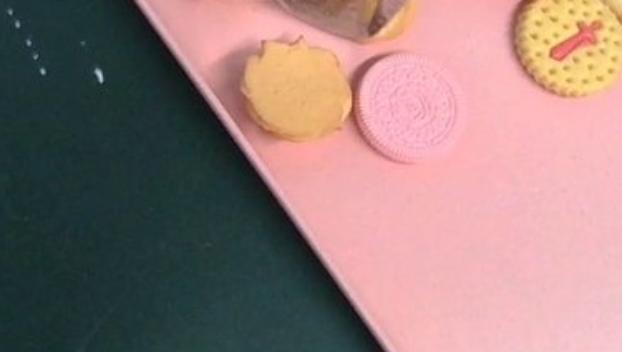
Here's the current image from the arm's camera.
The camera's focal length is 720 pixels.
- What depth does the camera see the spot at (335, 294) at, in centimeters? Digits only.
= 26.7
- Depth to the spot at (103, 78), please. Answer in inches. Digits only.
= 10.8
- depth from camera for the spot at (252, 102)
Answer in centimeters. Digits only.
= 26.1
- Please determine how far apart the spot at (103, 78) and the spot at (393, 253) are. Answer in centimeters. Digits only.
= 12.8
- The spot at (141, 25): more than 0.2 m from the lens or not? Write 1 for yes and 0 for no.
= 1
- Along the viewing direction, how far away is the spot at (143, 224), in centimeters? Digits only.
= 26.1
